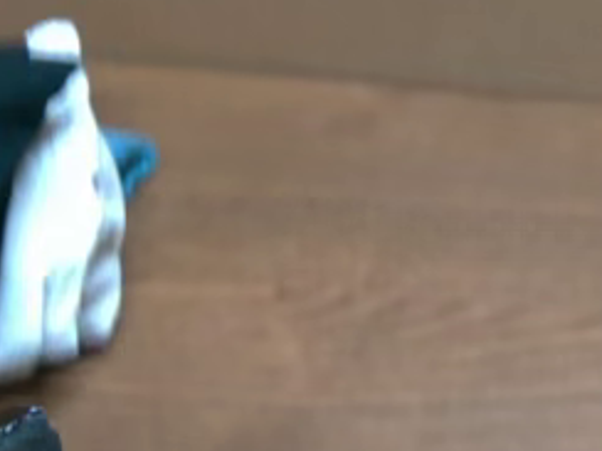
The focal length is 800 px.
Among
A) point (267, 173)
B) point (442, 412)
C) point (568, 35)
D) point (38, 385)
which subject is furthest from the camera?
point (568, 35)

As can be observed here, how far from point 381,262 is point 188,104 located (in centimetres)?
22.9

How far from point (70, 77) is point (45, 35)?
0.102 m

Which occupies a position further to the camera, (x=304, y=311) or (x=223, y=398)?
(x=304, y=311)

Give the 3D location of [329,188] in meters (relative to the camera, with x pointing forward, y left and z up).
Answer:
(0.523, -0.020, 0.024)

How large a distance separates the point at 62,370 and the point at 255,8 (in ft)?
1.095

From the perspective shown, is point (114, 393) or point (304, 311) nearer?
point (114, 393)

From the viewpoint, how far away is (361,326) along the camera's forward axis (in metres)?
0.421

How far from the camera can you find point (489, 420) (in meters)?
0.368

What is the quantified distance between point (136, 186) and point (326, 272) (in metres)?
0.147

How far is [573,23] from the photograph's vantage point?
0.581 metres

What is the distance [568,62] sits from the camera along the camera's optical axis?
1.973ft

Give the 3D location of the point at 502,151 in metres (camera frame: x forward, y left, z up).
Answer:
(0.556, -0.143, 0.052)

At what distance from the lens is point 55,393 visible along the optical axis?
395 millimetres

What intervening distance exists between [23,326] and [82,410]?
6.1 centimetres

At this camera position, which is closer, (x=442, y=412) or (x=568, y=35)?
(x=442, y=412)

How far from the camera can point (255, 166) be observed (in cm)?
54.7

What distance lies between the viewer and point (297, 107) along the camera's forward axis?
0.611m

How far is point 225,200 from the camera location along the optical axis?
51.6 cm

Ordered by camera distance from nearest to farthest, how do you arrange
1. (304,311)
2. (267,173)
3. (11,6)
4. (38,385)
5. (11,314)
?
(11,314), (38,385), (304,311), (267,173), (11,6)

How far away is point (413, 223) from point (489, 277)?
2.57 inches

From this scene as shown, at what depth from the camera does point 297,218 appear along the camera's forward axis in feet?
1.638

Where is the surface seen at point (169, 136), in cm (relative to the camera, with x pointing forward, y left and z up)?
(57.9, 8.9, 6.3)
